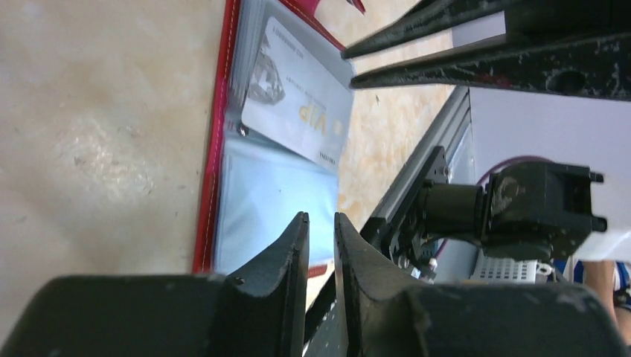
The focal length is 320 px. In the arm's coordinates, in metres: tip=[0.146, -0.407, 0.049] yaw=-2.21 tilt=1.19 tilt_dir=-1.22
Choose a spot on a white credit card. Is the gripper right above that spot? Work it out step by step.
White credit card: pixel (298, 100)
Going straight down, the gripper lands at: (273, 216)
Offset right in the image ~ 0.010 m
Offset up in the image ~ 0.061 m
Image right, in the arm's axes = (cos(yaw), sin(yaw)) = (cos(-2.21), sin(-2.21)) = (-0.597, -0.803)
Image up, in the arm's axes = (-sin(yaw), cos(yaw)) = (0.803, -0.597)
Move = offset right * image right + offset up * image up = 0.010 * (-0.597, -0.803) + 0.061 * (0.803, -0.597) = (0.043, -0.044) m
New position = tip + move = (0.146, -0.407) + (0.043, -0.044) = (0.189, -0.451) m
Length of the move = sqrt(0.043**2 + (-0.044)**2) = 0.062 m
Lined up (within 0.02 m)? 0.062 >= 0.02, so no
